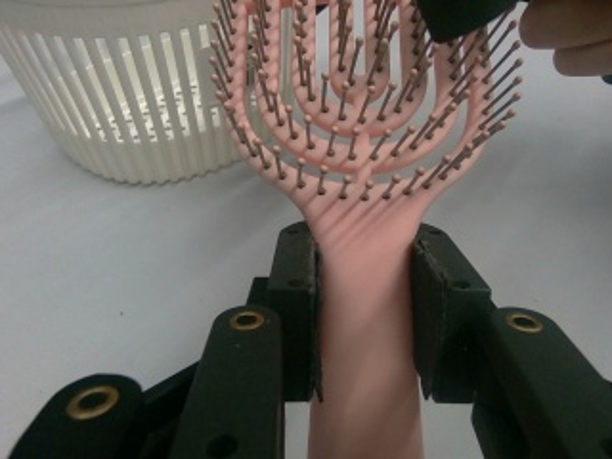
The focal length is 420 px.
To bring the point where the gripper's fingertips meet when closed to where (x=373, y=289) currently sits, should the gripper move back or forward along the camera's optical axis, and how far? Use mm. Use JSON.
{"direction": "back", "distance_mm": 25}

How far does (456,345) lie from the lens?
7.5cm

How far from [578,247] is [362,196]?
0.593 ft

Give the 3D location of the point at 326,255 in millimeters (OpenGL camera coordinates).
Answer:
(4, -6, -90)

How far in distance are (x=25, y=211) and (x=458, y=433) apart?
22.5 cm

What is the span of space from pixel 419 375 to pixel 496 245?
0.146 m

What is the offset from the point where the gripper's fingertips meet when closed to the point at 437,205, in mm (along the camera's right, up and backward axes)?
(58, 21, -113)

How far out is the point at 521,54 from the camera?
0.349 meters

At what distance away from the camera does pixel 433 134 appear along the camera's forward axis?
8.3 centimetres

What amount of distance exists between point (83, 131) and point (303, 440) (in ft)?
0.562

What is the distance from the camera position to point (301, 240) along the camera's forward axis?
96 millimetres

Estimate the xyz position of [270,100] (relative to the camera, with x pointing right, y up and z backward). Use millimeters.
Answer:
(-7, 27, -86)

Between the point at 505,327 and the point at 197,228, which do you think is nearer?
the point at 505,327

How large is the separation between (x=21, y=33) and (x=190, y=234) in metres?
0.106

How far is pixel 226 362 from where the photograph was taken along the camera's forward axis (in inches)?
2.42

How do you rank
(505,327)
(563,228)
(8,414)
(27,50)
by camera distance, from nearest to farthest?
(505,327)
(8,414)
(27,50)
(563,228)

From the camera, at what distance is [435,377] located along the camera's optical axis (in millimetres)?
78

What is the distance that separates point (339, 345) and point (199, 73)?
147 mm

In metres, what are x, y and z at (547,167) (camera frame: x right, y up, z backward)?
(0.151, 0.039, -0.251)

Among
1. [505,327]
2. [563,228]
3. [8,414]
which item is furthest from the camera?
[563,228]

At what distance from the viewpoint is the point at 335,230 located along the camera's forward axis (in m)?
0.088

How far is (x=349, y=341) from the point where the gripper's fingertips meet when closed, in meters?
0.031

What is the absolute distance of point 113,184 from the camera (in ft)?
0.757

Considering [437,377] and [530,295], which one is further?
[530,295]

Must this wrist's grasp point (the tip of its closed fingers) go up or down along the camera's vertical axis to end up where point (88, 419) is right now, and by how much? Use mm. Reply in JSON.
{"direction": "down", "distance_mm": 17}

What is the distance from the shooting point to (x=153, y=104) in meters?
0.189
